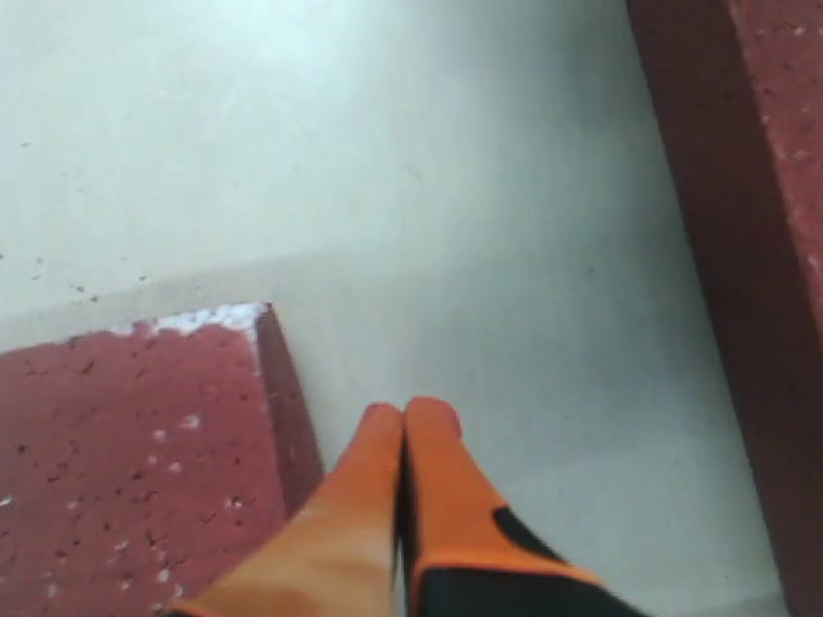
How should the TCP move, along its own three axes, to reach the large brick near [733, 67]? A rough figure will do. 74 millimeters to the right, 67 millimeters up and 49 millimeters forward.
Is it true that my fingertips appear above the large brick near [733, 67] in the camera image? No.
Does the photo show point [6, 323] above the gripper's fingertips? Yes.
